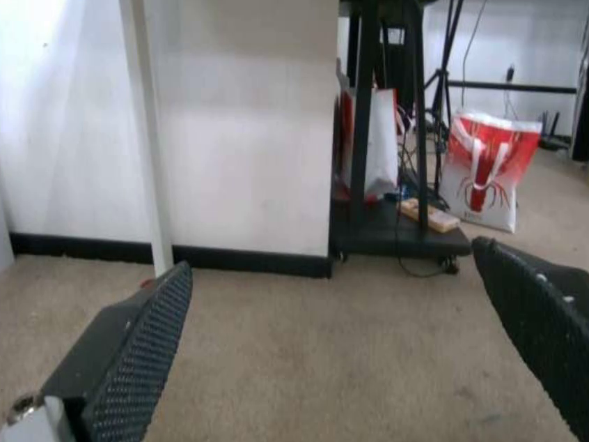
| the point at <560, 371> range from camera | 75 millimetres. |
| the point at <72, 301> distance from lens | 825 millimetres. |
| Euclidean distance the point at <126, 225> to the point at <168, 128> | 256 millimetres. |
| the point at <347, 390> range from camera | 626 millimetres. |
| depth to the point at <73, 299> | 835 millimetres. |
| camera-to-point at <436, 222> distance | 1011 millimetres. |
